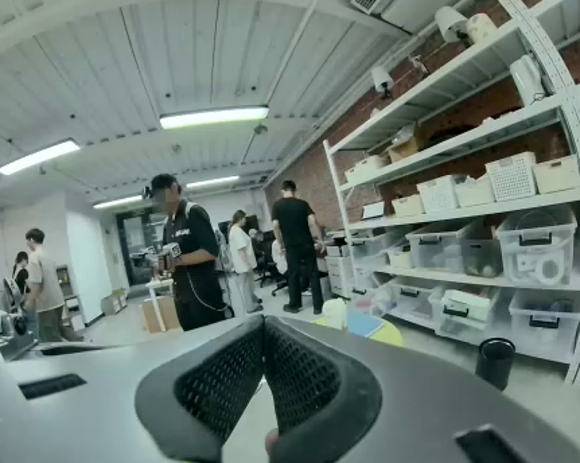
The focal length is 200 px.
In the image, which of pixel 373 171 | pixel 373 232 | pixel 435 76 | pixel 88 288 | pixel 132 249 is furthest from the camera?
pixel 132 249

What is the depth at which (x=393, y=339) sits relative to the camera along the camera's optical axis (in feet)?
2.380

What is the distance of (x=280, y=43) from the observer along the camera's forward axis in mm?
1547

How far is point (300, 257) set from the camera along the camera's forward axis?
2.486 metres

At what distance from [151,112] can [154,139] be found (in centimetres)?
67.8

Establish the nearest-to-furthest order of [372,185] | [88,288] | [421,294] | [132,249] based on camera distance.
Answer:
[421,294]
[372,185]
[88,288]
[132,249]

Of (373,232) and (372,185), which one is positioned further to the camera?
(372,185)

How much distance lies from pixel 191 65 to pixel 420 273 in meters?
2.778

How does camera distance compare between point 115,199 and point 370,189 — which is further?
point 115,199

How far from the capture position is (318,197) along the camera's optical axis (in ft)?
12.444

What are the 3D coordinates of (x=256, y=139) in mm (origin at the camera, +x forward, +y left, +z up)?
(3640, 624, 1772)

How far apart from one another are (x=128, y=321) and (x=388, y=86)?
17.008 ft

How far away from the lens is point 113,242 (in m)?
4.716

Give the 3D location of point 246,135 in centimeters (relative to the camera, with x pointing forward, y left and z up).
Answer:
(338.1, 75.5, 173.9)

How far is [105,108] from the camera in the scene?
5.067 ft

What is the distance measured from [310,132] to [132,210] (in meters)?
5.371

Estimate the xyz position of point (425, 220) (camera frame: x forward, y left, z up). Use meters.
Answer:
(1.352, -0.984, 0.073)

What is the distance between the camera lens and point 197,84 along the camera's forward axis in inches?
70.47

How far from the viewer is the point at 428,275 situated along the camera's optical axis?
1397 mm

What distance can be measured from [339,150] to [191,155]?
9.641 feet

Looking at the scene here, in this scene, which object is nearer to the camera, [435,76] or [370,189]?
[435,76]

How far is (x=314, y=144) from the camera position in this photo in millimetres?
3513

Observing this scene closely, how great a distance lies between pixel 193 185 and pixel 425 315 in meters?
4.731
